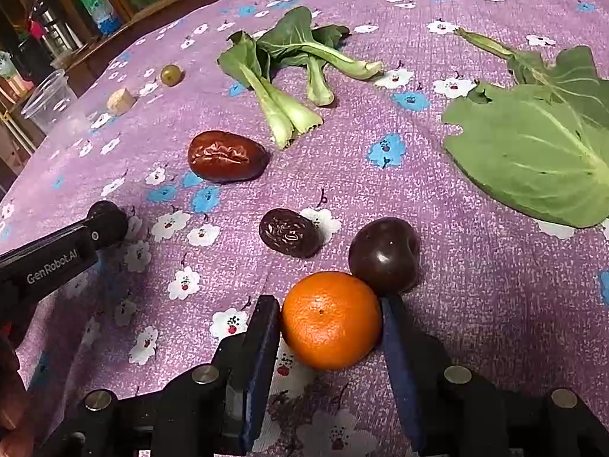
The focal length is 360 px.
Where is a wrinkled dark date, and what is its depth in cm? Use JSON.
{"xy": [289, 232], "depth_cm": 14.7}
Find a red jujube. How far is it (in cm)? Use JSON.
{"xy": [227, 156], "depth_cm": 18.9}
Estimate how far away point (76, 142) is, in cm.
36.9
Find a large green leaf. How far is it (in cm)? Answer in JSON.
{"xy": [568, 147], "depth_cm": 13.0}
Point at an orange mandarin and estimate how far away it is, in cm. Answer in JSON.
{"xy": [332, 318], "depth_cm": 10.8}
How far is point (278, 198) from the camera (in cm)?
18.2
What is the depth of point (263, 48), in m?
0.27
